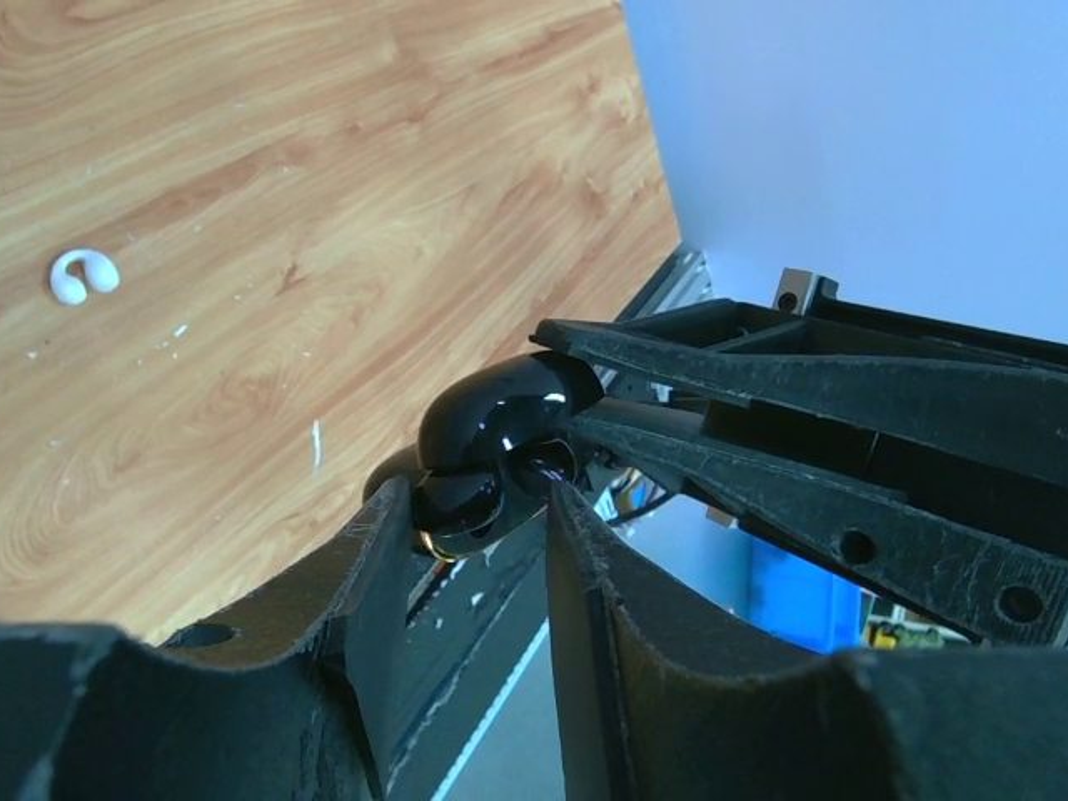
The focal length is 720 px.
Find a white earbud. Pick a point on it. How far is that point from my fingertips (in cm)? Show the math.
Where the fingertips would meet: pixel (478, 492), depth ≈ 14.9 cm
White earbud: pixel (100, 274), depth ≈ 32.7 cm
Forward = object depth - fingertip depth = 32.7 - 14.9 = 17.8 cm
Right of the fingertips ≈ -17.4 cm
Down from the fingertips ≈ -7.8 cm
Total distance = sqrt(forward^2 + right^2 + down^2) = sqrt(17.8^2 + (-17.4)^2 + (-7.8)^2) = 26.1 cm
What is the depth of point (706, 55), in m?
0.74
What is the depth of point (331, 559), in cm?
9.9
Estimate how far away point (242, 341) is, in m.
0.40
